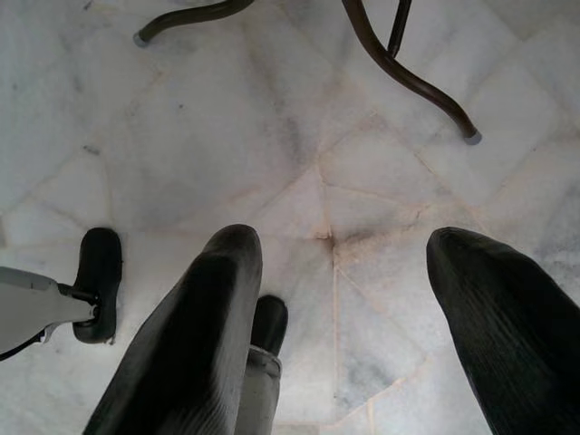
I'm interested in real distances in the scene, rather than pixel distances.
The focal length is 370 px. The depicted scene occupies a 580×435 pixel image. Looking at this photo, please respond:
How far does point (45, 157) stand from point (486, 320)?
2.590 ft

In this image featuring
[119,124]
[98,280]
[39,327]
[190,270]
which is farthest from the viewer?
[119,124]

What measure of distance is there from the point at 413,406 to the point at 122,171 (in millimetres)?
661

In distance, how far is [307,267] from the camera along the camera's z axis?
0.642 metres

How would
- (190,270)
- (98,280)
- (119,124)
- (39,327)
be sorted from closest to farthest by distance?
(190,270) < (39,327) < (98,280) < (119,124)

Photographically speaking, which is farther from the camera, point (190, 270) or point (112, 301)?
point (112, 301)

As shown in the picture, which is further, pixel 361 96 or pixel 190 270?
pixel 361 96

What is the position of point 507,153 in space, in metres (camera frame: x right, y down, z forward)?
(0.394, -0.111, 0.664)

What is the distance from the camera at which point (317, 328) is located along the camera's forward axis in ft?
2.071

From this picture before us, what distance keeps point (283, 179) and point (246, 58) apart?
0.244m

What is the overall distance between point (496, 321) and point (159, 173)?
0.669 m

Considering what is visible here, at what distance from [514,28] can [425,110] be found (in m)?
0.243

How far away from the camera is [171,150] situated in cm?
67.0

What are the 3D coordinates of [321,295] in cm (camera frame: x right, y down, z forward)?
(5.1, 14.3, 63.6)

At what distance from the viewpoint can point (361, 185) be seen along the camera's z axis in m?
0.656

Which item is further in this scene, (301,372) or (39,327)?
(301,372)

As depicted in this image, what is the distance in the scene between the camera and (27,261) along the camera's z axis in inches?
25.74

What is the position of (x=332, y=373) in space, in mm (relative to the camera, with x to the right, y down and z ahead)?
(69, 274, 624)

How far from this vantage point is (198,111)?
26.62 inches

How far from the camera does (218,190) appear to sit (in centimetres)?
66.1

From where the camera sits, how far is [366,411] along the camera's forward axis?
61.9cm

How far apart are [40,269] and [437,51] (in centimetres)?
83.6

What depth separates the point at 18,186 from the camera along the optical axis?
66.6 centimetres
